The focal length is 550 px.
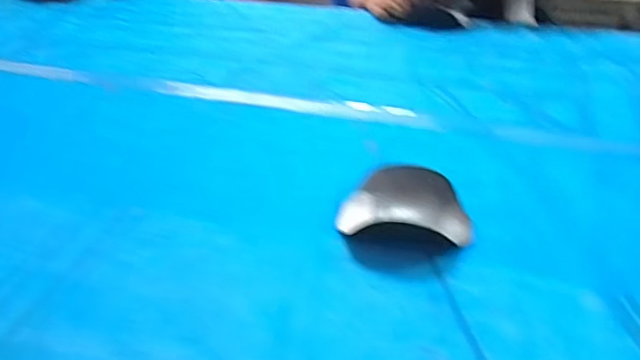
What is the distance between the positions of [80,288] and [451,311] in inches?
14.20

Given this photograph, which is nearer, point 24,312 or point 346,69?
point 24,312

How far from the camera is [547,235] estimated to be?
1.922 ft

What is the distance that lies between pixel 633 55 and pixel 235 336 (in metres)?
0.861

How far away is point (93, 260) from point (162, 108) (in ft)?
1.236

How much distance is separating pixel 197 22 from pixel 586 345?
37.41 inches

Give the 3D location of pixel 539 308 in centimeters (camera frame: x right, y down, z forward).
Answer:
(20.4, 11.9, 51.0)

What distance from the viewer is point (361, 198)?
63.0cm

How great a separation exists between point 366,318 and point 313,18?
859 millimetres

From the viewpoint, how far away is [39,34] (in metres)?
1.173

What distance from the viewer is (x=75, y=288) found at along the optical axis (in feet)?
1.790

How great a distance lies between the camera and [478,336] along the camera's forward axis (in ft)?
1.596

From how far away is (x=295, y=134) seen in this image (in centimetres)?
78.9

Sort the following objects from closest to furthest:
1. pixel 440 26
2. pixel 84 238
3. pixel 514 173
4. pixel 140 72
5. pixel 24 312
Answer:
1. pixel 24 312
2. pixel 84 238
3. pixel 514 173
4. pixel 140 72
5. pixel 440 26

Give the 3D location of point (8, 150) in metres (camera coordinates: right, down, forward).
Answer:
(-0.456, -0.043, 0.808)

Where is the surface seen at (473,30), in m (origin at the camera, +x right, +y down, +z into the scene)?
(0.310, -0.303, 1.115)

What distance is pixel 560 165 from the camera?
0.699 m

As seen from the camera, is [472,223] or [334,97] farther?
[334,97]

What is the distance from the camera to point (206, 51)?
3.433 feet

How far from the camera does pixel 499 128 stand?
0.791 m

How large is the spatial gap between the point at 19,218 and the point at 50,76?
0.472 meters

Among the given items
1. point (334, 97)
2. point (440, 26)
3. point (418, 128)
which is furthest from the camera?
point (440, 26)

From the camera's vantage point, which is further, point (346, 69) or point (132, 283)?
point (346, 69)
